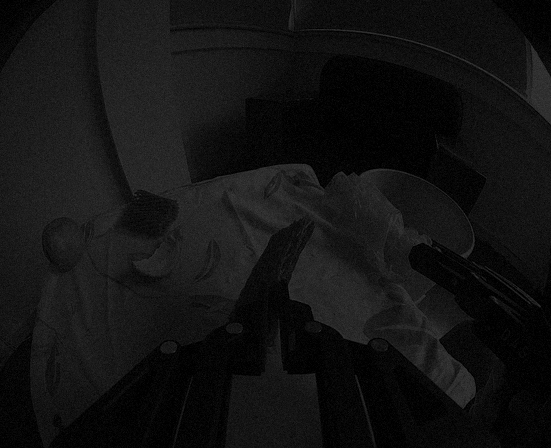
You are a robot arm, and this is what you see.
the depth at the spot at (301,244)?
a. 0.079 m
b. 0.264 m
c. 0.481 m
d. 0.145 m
d. 0.145 m
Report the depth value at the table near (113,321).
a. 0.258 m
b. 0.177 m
b. 0.177 m
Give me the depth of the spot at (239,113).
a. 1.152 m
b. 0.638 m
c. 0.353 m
a. 1.152 m
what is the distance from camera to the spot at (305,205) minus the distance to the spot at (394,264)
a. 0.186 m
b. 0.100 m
a. 0.186 m
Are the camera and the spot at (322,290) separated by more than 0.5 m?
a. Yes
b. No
b. No
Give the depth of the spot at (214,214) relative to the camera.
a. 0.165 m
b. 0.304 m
b. 0.304 m
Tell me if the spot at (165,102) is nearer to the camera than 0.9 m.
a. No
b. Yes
b. Yes
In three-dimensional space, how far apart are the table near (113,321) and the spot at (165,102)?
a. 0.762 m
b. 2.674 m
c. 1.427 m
a. 0.762 m
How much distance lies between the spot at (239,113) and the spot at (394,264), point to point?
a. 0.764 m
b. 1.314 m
b. 1.314 m
